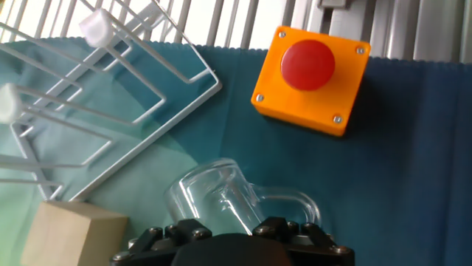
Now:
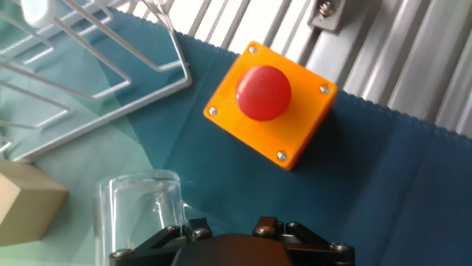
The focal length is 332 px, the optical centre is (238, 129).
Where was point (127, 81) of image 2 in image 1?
[163, 99]
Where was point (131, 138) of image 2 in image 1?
[178, 151]
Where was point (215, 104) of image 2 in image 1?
[260, 91]
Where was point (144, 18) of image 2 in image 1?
[162, 41]
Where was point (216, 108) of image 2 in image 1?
[262, 94]
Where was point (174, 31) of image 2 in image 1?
[193, 45]
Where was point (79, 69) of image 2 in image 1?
[111, 102]
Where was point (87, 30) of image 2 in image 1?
[110, 65]
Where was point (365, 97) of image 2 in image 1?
[389, 57]
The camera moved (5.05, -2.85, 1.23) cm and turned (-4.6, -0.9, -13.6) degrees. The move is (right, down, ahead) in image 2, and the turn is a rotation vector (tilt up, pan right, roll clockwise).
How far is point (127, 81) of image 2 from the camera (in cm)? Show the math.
In image 1: (163, 99)
Lens distortion: small
With the camera's turn undone = (163, 99) rotated by (4.6, 0.9, 13.6) degrees = (180, 56)
Shift in x = 180 - 127 = 53 px
Pixels from centre = 180 - 238 = -58 px
Depth = (focal length × move right - pixels from centre × move ahead) / shift = (332 × 5.05 - (-58) × 1.23) / 53 = (1676.6 - (-71.34)) / 53 = 1747.94 / 53 = 33.0 cm
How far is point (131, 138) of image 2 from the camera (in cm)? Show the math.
In image 1: (178, 151)
Lens distortion: small
With the camera's turn undone = (178, 151) rotated by (4.6, 0.9, 13.6) degrees = (183, 110)
Shift in x = 183 - 131 = 52 px
Pixels from centre = 183 - 238 = -55 px
Depth = (focal length × move right - pixels from centre × move ahead) / shift = (332 × 5.05 - (-55) × 1.23) / 52 = (1676.6 - (-67.65)) / 52 = 1744.25 / 52 = 33.5 cm
